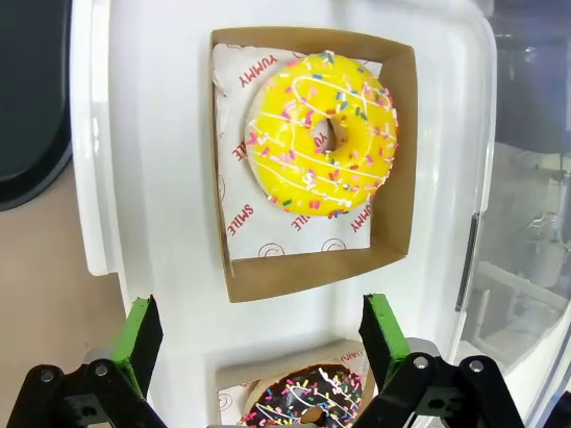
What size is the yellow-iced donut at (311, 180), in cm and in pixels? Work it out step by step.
Real size ≈ 8.9 cm
Edges: (273, 76), (369, 196)
Apparent size = √((369 - 273)² + (196 - 76)²) = 154 px
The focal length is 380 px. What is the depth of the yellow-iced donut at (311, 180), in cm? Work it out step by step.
Depth = focal length × real size / apparent size = 380 × 8.9 / 154 = 22.0 cm
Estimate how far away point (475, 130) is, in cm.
29.4
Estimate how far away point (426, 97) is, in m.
0.27
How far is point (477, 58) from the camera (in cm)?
28.0
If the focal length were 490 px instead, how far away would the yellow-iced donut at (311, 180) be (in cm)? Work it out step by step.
Depth = focal length × real size / apparent size = 490 × 8.9 / 154 = 28.3 cm
